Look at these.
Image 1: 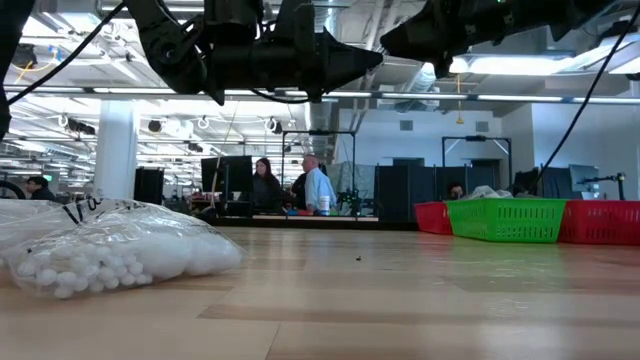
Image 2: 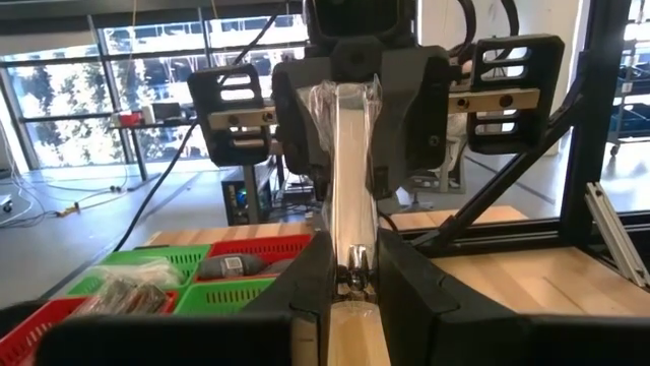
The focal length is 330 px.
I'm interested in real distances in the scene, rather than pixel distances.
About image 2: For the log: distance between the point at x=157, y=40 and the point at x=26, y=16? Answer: 1.59 m.
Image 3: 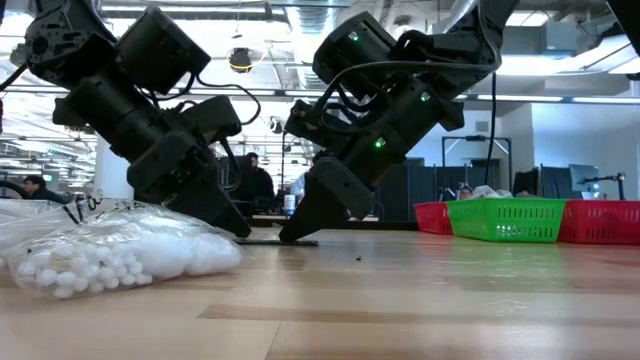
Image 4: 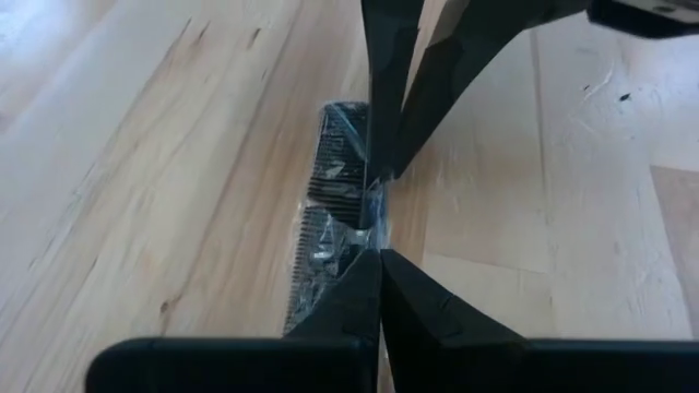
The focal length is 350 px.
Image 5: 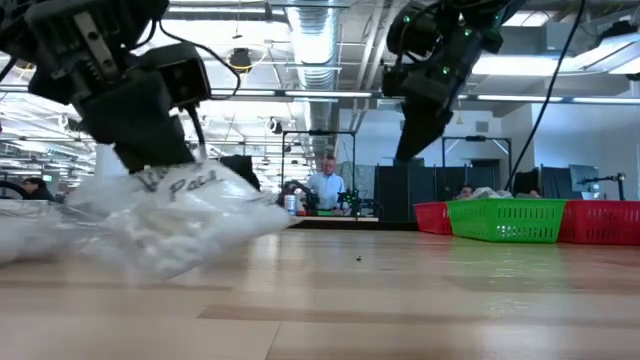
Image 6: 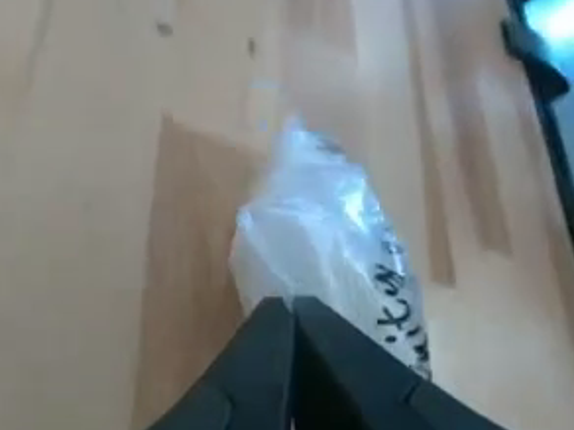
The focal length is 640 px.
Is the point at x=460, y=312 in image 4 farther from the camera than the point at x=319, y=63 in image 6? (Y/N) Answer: N.
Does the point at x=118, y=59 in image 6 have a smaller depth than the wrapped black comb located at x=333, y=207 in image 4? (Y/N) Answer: N.
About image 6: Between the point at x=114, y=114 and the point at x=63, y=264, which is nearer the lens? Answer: The point at x=63, y=264.
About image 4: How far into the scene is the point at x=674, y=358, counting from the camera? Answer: 0.04 m.
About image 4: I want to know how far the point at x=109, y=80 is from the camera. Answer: 0.16 m.
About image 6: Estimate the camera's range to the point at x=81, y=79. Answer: 0.19 m.
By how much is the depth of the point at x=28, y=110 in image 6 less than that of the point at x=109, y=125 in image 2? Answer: 4.12 m.
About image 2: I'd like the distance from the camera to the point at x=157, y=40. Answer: 4.10 m.
